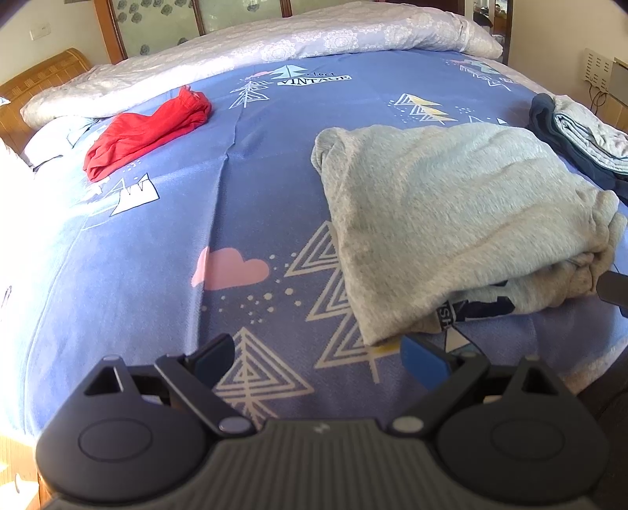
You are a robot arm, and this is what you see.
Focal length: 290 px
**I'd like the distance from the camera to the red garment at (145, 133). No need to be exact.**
About 41 centimeters.

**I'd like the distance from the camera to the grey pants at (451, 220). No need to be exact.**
About 19 centimeters.

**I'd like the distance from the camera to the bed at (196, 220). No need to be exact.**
About 28 centimeters.

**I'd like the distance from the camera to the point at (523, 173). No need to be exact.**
About 20 centimeters.

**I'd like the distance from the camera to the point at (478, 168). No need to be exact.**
About 22 centimeters.

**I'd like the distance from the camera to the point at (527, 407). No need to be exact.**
About 6 centimeters.

